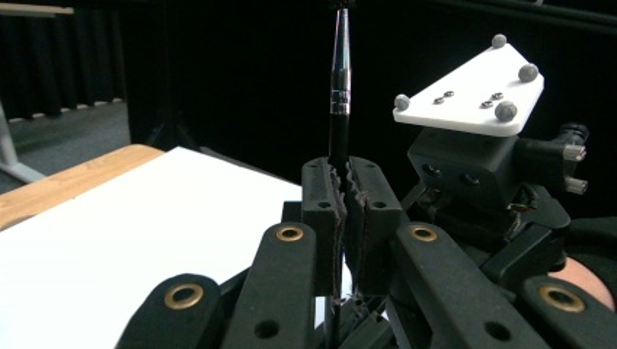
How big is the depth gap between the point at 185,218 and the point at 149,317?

35.1 cm

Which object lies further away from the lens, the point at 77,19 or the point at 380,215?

the point at 77,19

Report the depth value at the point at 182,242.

36.6 cm

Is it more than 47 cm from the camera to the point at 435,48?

yep

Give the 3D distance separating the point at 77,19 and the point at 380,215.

251.6 cm

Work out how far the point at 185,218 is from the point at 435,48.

87.3 cm

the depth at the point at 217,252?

36.0 cm

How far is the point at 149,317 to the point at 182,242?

34.2 cm

